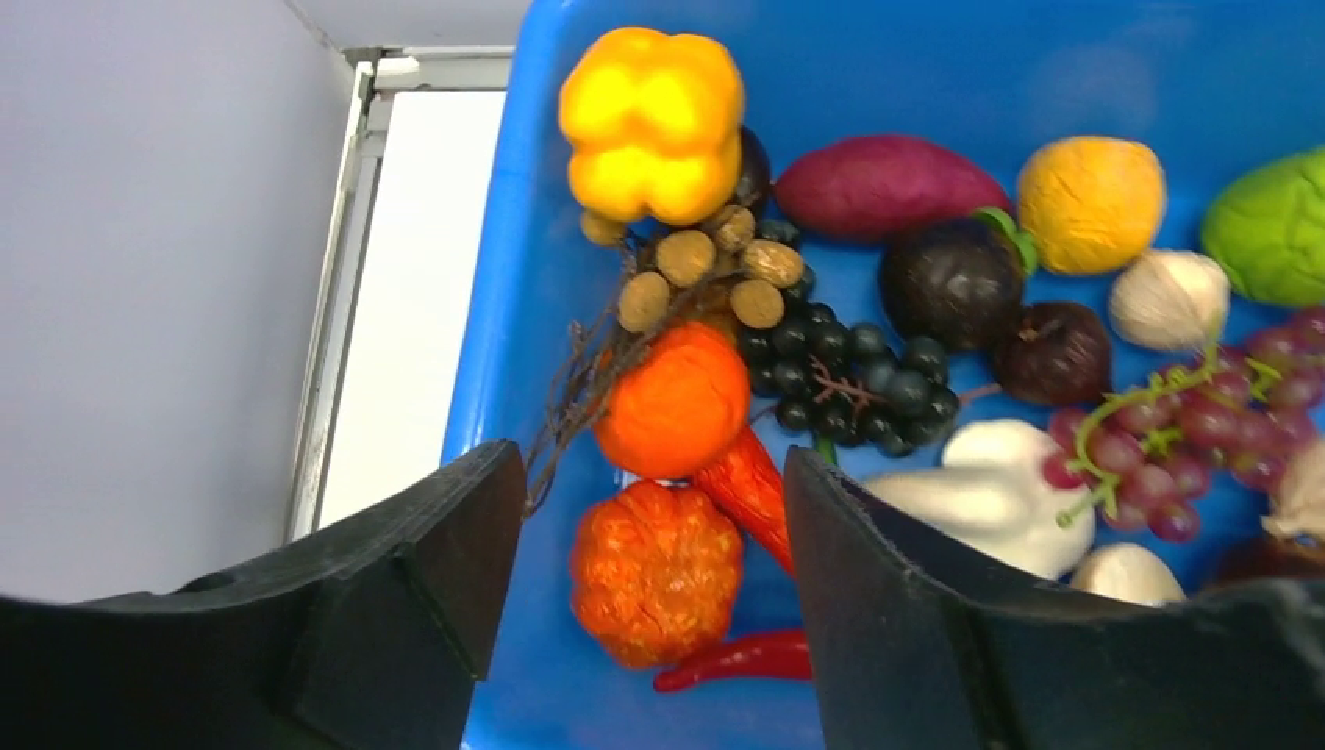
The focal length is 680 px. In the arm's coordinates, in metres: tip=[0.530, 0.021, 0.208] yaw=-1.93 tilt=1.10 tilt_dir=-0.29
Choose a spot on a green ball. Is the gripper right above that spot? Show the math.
Green ball: at (1271, 230)
Spot straight below the gripper: (714, 493)
Offset right in the picture ≈ 0.235 m
Offset up in the picture ≈ 0.106 m
Picture right, in the arm's axes = (cos(yaw), sin(yaw)) = (cos(-1.93), sin(-1.93)) = (-0.352, -0.936)
Picture up, in the arm's axes = (-sin(yaw), cos(yaw)) = (0.936, -0.352)
Move = offset right × picture right + offset up × picture up = 0.235 × (-0.352, -0.936) + 0.106 × (0.936, -0.352) = (0.016, -0.257) m
Target = tip + move = (0.530, 0.021) + (0.016, -0.257) = (0.546, -0.236) m
Length of the move = √(0.016² + (-0.257)²) = 0.257 m
Lined up (within 0.02 m)? 0.257 ≥ 0.02, so no
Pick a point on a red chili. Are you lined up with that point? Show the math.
Red chili: at (736, 658)
Spot straight below the gripper: (714, 493)
Offset right in the picture ≈ 0.010 m
Offset up in the picture ≈ -0.069 m
Picture right, in the arm's axes = (cos(yaw), sin(yaw)) = (cos(-1.93), sin(-1.93)) = (-0.352, -0.936)
Picture up, in the arm's axes = (-sin(yaw), cos(yaw)) = (0.936, -0.352)
Move = offset right × picture right + offset up × picture up = 0.010 × (-0.352, -0.936) + (-0.069) × (0.936, -0.352) = (-0.068, 0.015) m
Target = tip + move = (0.530, 0.021) + (-0.068, 0.015) = (0.462, 0.036) m
Length of the move = √((-0.068)² + 0.015²) = 0.070 m
Lined up (within 0.02 m)? 0.070 ≥ 0.02, so no
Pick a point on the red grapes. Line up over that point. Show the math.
Red grapes: at (1196, 439)
Spot straight below the gripper: (714, 493)
Offset right in the picture ≈ 0.200 m
Offset up in the picture ≈ 0.020 m
Picture right, in the arm's axes = (cos(yaw), sin(yaw)) = (cos(-1.93), sin(-1.93)) = (-0.352, -0.936)
Picture up, in the arm's axes = (-sin(yaw), cos(yaw)) = (0.936, -0.352)
Move = offset right × picture right + offset up × picture up = 0.200 × (-0.352, -0.936) + 0.020 × (0.936, -0.352) = (-0.052, -0.194) m
Target = tip + move = (0.530, 0.021) + (-0.052, -0.194) = (0.478, -0.173) m
Length of the move = √((-0.052)² + (-0.194)²) = 0.201 m
Lined up to begin with (within 0.02 m)? 0.201 ≥ 0.02, so no
